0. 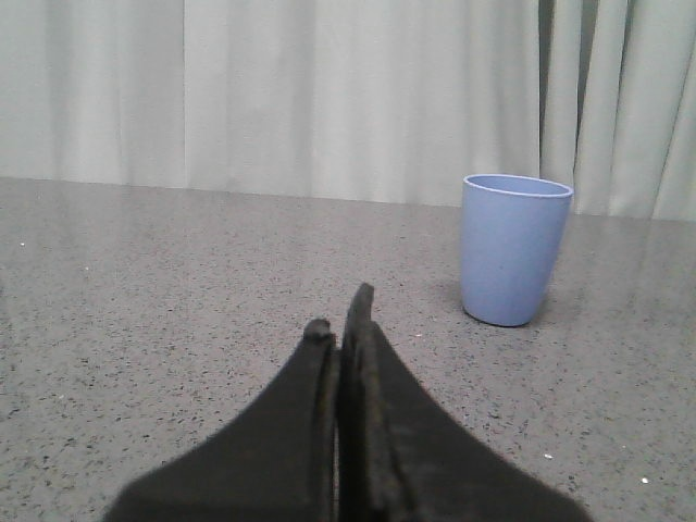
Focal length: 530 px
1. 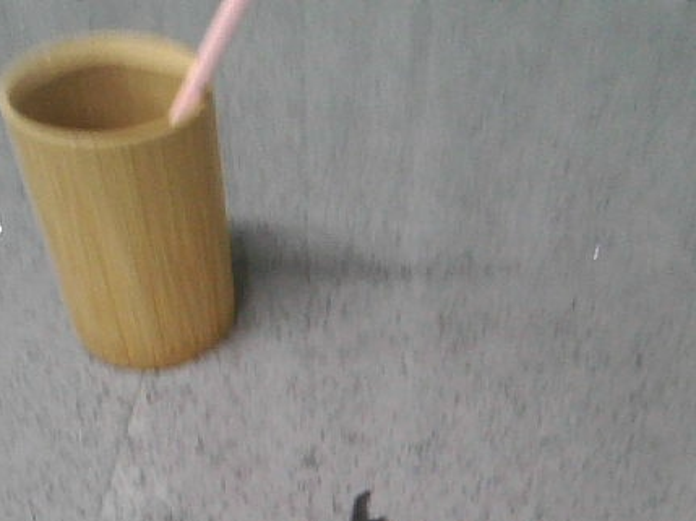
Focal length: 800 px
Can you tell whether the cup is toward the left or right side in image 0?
right
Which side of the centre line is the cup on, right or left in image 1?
left
